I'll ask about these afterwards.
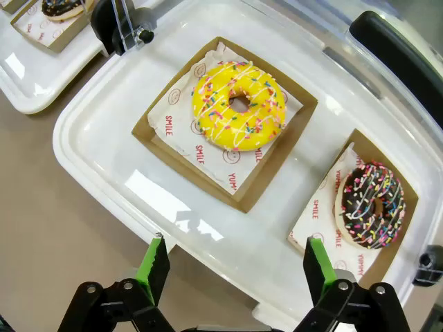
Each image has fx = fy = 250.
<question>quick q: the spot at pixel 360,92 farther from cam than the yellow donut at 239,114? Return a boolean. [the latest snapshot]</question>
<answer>True</answer>
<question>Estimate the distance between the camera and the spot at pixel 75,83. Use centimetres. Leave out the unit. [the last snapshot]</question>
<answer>25.5</answer>
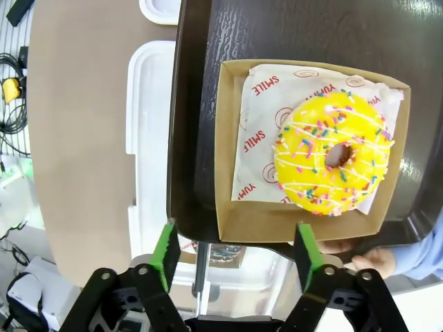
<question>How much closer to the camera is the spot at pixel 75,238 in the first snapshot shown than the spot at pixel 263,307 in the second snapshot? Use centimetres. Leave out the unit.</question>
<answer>33.5</answer>
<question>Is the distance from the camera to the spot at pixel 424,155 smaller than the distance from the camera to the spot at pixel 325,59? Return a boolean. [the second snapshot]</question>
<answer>False</answer>
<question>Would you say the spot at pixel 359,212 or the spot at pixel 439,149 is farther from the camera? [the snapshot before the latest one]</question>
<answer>spot at pixel 439,149</answer>
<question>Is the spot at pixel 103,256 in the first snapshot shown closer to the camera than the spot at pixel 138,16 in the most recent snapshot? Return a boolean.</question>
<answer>True</answer>
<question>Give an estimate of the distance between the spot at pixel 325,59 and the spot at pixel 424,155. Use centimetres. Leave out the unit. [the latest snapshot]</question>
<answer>16.5</answer>
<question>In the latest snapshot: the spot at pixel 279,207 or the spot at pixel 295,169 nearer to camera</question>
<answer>spot at pixel 295,169</answer>
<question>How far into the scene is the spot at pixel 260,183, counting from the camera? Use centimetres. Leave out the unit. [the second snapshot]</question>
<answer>21.6</answer>
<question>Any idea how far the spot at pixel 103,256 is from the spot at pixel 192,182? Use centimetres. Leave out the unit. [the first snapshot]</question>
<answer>12.3</answer>
